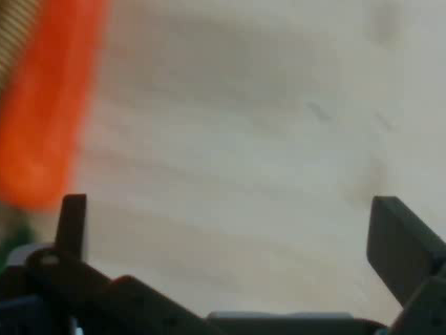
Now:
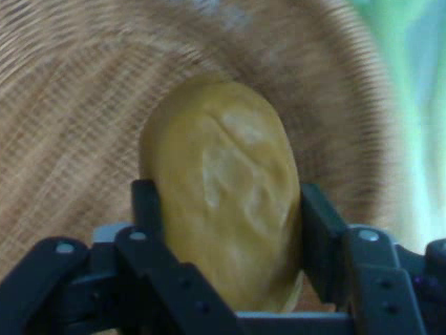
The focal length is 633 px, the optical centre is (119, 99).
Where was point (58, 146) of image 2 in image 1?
out of view
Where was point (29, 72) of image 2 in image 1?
out of view
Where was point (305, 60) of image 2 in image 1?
out of view
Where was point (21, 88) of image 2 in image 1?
out of view
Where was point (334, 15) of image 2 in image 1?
out of view
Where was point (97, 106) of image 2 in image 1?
out of view
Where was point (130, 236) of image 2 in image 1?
on the gripper
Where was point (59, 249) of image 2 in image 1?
on the gripper
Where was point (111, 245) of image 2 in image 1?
on the gripper
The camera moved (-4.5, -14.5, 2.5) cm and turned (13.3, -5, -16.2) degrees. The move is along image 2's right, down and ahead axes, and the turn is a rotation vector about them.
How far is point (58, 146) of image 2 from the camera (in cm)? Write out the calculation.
Match in image 1: out of view, so can't triangulate
Estimated depth: about 35.8 cm
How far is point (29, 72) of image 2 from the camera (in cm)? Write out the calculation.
Match in image 1: out of view, so can't triangulate
Estimated depth: about 37.1 cm
